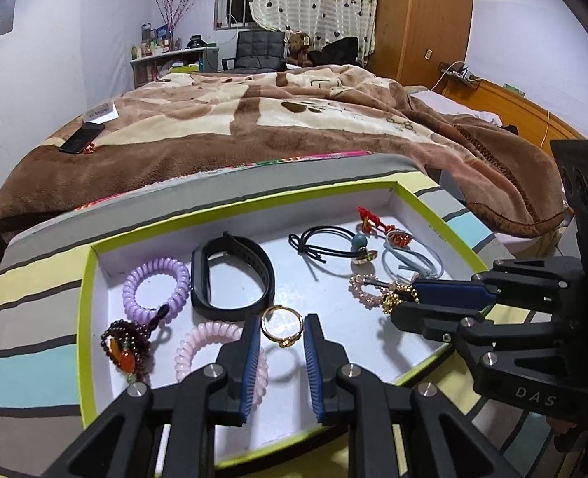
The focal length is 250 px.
What's the distance to the spot at (446, 315) from the camera position in meters?

0.111 meters

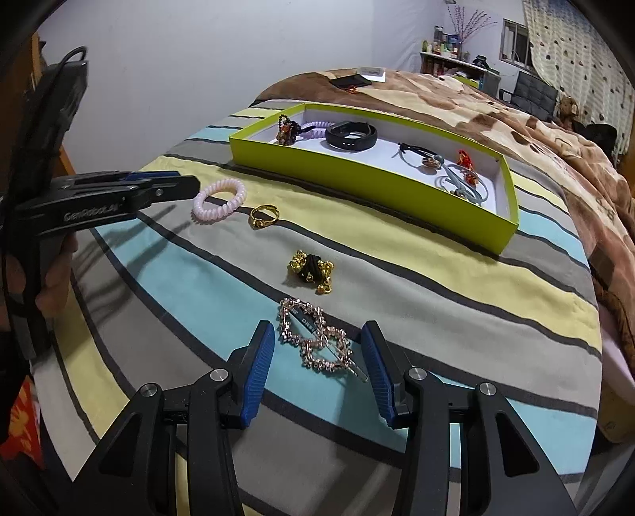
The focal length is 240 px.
What's the distance to the spot at (318, 214) from the camera position in meters?

0.180 meters

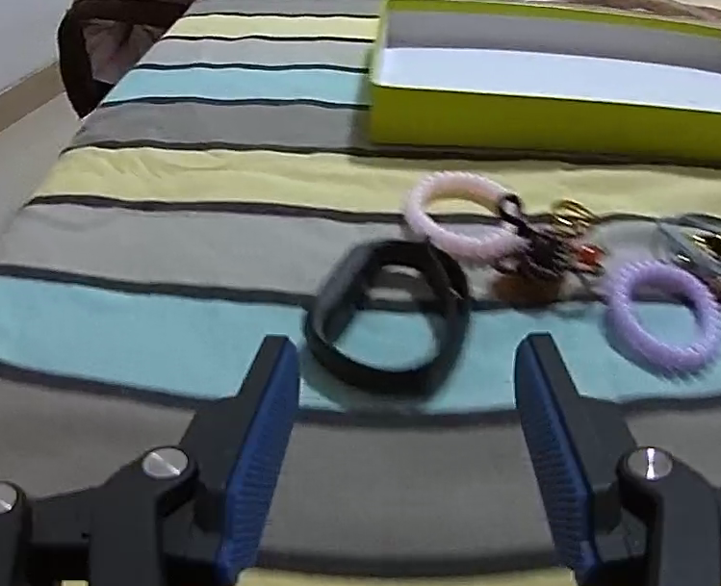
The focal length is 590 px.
What's the distance to the spot at (133, 142) from the camera position in meters?

0.304 meters

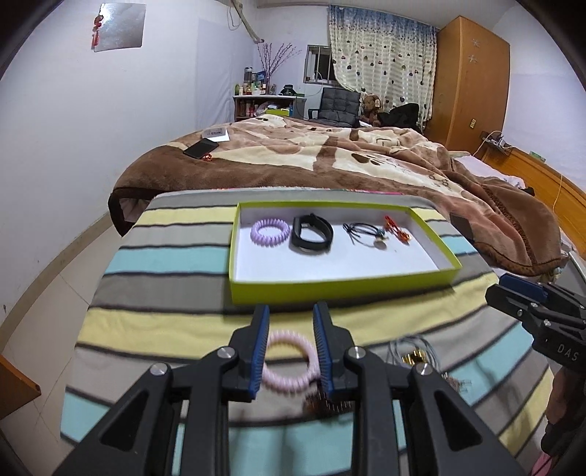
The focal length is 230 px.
What's the distance to the spot at (119, 363) from the camera position in meters?

0.137 meters

